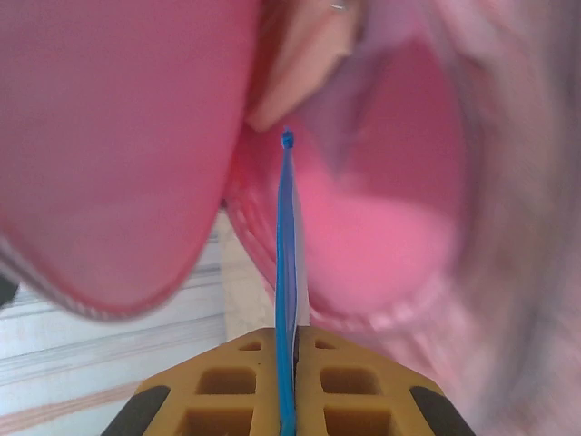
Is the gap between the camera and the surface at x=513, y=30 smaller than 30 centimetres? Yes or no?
yes

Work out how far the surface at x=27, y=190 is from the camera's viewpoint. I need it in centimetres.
16.4 centimetres

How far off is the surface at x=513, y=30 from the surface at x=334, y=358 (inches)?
5.2 inches

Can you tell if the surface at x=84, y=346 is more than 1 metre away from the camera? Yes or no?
no

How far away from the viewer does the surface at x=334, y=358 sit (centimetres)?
7.4 centimetres

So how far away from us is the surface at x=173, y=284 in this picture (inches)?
9.9 inches

